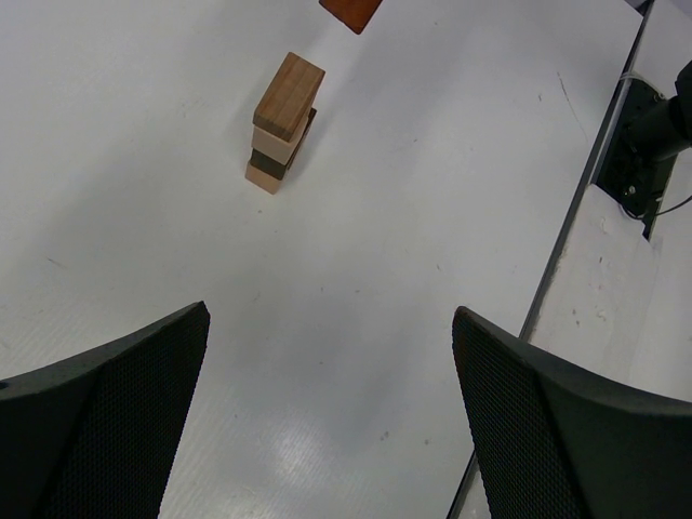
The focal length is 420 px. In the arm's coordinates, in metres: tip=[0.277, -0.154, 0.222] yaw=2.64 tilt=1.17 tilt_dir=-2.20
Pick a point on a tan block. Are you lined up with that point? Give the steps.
Tan block: at (257, 177)
Going straight down, the gripper lands at: (265, 349)
Offset right in the picture ≈ -0.016 m
Offset up in the picture ≈ 0.144 m
Picture right, in the arm's axes = (cos(yaw), sin(yaw)) = (cos(2.64), sin(2.64)) = (-0.877, 0.481)
Picture up, in the arm's axes = (-sin(yaw), cos(yaw)) = (-0.481, -0.877)
Move = offset right × picture right + offset up × picture up = -0.016 × (-0.877, 0.481) + 0.144 × (-0.481, -0.877) = (-0.055, -0.134) m
New position = tip + move = (0.277, -0.154) + (-0.055, -0.134) = (0.222, -0.288) m
Distance to move = √((-0.055)² + (-0.134)²) = 0.145 m
Lined up (within 0.02 m)? 0.145 ≥ 0.02, so no
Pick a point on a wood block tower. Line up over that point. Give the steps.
Wood block tower: at (284, 114)
Going straight down, the gripper lands at: (265, 349)
Offset right in the picture ≈ -0.007 m (measured in the arm's xy plane; from this camera angle, the point appears right of the landing spot)
Offset up in the picture ≈ 0.151 m
Picture right, in the arm's axes = (cos(yaw), sin(yaw)) = (cos(2.64), sin(2.64)) = (-0.877, 0.481)
Picture up, in the arm's axes = (-sin(yaw), cos(yaw)) = (-0.481, -0.877)
Move = offset right × picture right + offset up × picture up = -0.007 × (-0.877, 0.481) + 0.151 × (-0.481, -0.877) = (-0.066, -0.136) m
New position = tip + move = (0.277, -0.154) + (-0.066, -0.136) = (0.211, -0.290) m
Distance to move = √((-0.066)² + (-0.136)²) = 0.151 m
Lined up before the move (within 0.02 m)? 0.151 ≥ 0.02, so no
